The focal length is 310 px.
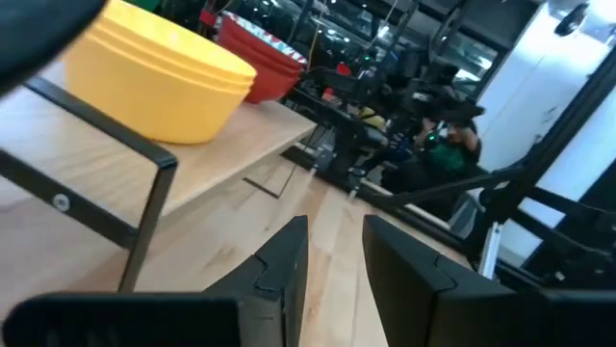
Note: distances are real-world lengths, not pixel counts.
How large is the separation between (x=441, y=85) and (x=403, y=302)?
0.580 meters

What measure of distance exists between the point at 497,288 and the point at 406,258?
0.019 metres

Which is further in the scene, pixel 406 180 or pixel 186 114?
pixel 406 180

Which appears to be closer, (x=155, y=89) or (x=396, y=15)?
(x=155, y=89)

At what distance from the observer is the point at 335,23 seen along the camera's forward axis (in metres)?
3.167

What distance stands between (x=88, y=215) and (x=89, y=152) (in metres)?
0.040

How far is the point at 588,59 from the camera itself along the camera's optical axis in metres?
2.681

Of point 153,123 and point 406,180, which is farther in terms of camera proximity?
point 406,180

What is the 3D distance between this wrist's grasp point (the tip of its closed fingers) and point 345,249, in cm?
40.6

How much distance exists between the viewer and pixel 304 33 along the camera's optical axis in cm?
326.8

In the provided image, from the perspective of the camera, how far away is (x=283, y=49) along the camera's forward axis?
42.8 centimetres

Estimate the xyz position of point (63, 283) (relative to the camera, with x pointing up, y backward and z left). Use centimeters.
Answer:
(-8.3, -23.9, 19.2)

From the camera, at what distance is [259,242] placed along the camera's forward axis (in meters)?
0.409

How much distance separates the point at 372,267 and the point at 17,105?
183mm

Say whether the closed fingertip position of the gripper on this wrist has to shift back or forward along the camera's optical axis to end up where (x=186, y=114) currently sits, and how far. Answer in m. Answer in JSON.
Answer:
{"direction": "forward", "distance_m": 0.073}

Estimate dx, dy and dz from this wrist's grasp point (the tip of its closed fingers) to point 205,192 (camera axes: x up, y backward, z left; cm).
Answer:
(1.0, -6.3, 6.8)

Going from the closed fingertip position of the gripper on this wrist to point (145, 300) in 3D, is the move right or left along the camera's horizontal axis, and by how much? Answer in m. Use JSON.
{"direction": "left", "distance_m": 0.029}

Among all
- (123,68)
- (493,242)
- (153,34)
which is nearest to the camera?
(123,68)

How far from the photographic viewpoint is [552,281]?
0.743 metres

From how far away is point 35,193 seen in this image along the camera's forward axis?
0.122 m

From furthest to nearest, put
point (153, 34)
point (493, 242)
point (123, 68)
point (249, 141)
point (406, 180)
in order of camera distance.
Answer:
point (406, 180) → point (493, 242) → point (249, 141) → point (153, 34) → point (123, 68)

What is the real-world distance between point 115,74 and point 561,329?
0.627 ft

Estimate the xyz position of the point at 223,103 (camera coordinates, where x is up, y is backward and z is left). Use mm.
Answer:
(46, -197, 55)

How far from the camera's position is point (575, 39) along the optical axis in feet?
8.809

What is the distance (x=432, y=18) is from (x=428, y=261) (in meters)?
3.500

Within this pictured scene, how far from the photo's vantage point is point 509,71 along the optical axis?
2.882 m

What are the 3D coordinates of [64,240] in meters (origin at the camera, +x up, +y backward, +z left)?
(-0.057, -0.274, 0.218)
